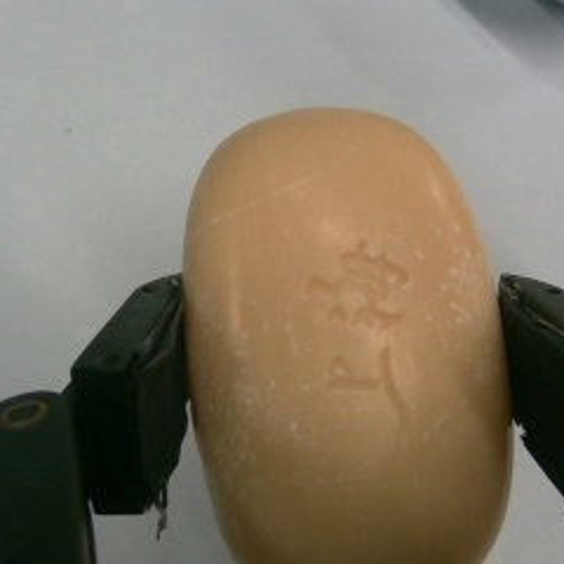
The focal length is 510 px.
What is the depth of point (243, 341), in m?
0.078
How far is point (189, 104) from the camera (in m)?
0.208
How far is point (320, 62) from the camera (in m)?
0.219
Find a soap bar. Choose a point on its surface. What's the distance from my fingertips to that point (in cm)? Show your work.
Where the fingertips would meet: pixel (342, 311), depth ≈ 11.2 cm
Soap bar: pixel (348, 370), depth ≈ 7.5 cm
Ahead = object depth - fingertip depth = 7.5 - 11.2 = -3.7 cm
Right of the fingertips ≈ -0.2 cm
Down from the fingertips ≈ 0.7 cm
Total distance = sqrt(ahead^2 + right^2 + down^2) = sqrt((-3.7)^2 + (-0.2)^2 + 0.7^2) = 3.8 cm
